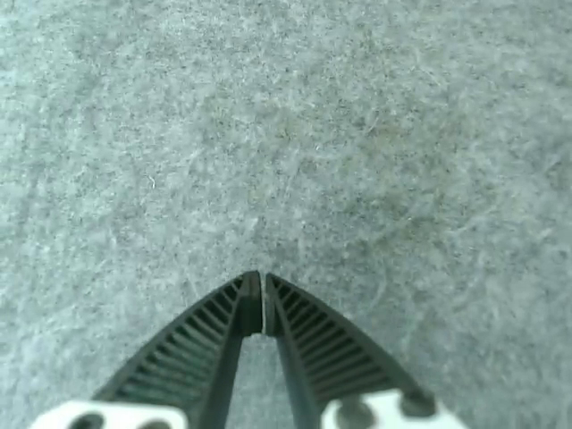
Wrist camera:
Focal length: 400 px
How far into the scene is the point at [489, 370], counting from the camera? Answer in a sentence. The depth is 15.4 centimeters.
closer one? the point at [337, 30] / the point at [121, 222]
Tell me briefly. The point at [121, 222], I think.
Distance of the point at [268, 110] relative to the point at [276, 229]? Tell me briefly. Just about 5.6 centimeters.
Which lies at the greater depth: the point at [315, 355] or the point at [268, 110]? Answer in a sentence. That's the point at [268, 110].
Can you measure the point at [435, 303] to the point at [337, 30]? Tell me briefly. Somewhere around 13.6 centimeters.
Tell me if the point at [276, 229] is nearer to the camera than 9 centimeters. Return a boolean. false
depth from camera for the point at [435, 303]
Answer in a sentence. The point at [435, 303] sits about 16.0 centimeters away.
